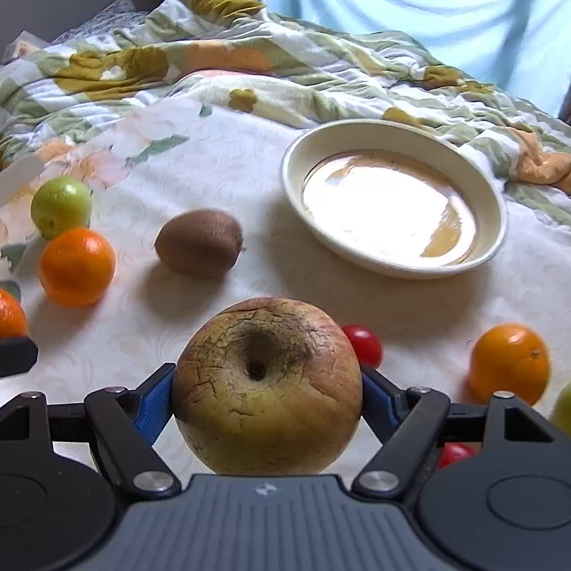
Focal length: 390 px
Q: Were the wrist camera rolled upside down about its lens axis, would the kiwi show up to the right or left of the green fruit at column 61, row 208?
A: left
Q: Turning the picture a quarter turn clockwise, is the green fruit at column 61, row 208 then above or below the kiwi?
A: above
